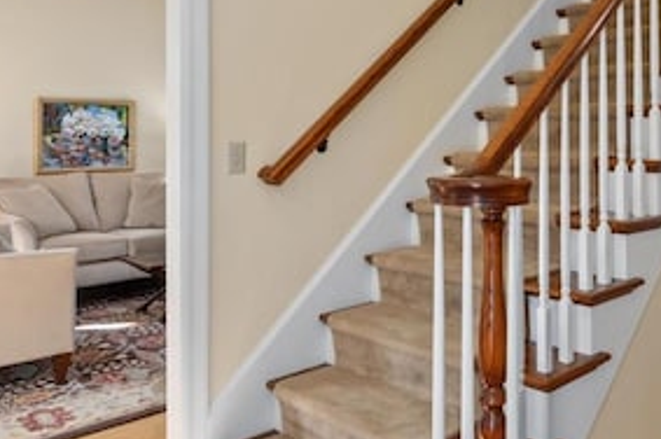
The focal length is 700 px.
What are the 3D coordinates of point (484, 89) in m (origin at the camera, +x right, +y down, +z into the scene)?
(0.77, -0.65, 3.35)

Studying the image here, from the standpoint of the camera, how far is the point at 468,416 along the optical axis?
163 cm

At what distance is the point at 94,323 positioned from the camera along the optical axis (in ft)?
17.2

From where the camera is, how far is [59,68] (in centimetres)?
666

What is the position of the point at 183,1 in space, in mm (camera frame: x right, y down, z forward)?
(-482, -743, 2402)

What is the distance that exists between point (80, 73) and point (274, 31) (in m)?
4.67

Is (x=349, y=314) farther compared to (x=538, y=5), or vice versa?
(x=538, y=5)

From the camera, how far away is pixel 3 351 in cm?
387

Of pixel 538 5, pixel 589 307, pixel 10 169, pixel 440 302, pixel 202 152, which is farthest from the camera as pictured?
pixel 10 169

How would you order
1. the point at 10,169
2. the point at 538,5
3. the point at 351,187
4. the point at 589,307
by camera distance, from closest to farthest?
the point at 589,307 → the point at 351,187 → the point at 538,5 → the point at 10,169

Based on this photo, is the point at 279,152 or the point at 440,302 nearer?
the point at 440,302

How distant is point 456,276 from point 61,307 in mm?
2276

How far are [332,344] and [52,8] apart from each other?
5015 millimetres

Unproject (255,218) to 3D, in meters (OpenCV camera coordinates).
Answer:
(-0.25, -0.02, 2.67)

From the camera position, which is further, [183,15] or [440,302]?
[183,15]

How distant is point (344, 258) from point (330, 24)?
950 millimetres

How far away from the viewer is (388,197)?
3036 mm

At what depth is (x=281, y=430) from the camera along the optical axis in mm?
2729

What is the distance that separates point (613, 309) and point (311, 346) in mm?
1187

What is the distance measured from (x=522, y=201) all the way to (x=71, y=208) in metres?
5.56

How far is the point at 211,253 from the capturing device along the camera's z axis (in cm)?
256

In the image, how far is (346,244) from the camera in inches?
115

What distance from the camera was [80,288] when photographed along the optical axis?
19.9 feet
